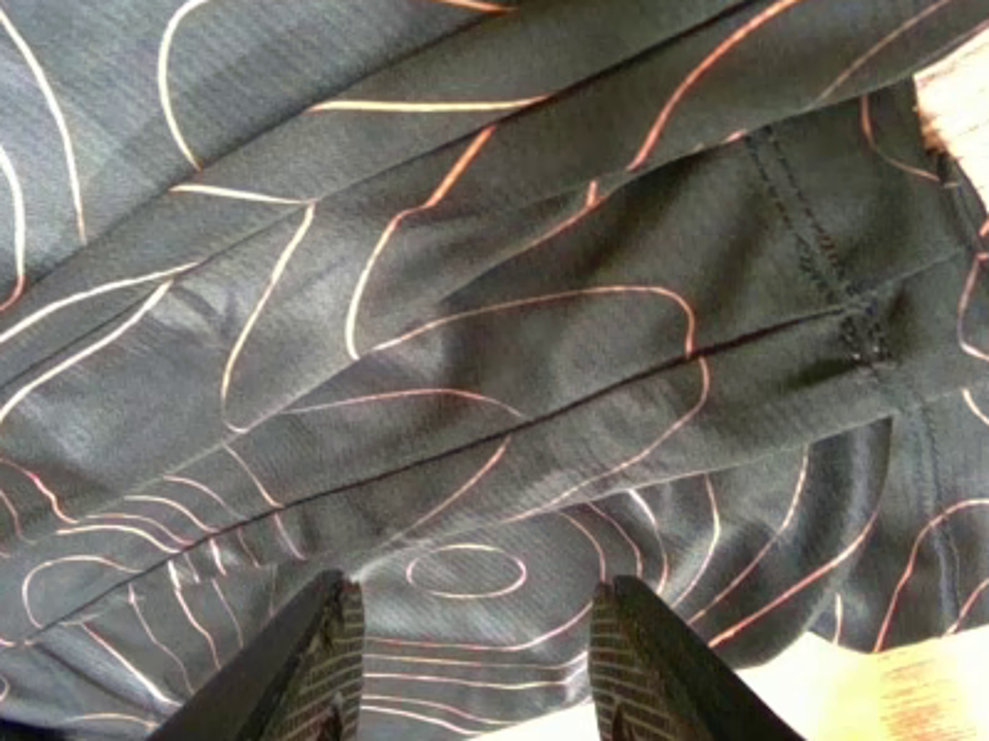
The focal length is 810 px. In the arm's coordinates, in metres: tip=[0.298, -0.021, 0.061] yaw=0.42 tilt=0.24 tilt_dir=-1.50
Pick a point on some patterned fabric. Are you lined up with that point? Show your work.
Patterned fabric: at (368, 226)
Where the gripper would land: (502, 312)
Gap right in the image ~ -0.024 m
Gap up in the image ~ 0.016 m
Image right, in the arm's axes = (cos(yaw), sin(yaw)) = (cos(0.42), sin(0.42)) = (0.913, 0.408)
Image up, in the arm's axes = (-sin(yaw), cos(yaw)) = (-0.408, 0.913)
Move = gap right * image right + gap up * image up = -0.024 * (0.913, 0.408) + 0.016 * (-0.408, 0.913) = (-0.028, 0.005) m
Goal = tip + move = (0.298, -0.021) + (-0.028, 0.005) = (0.270, -0.016) m
Distance to move = sqrt((-0.028)**2 + 0.005**2) = 0.028 m
Lined up (within 0.02 m)? 0.028 >= 0.02, so no
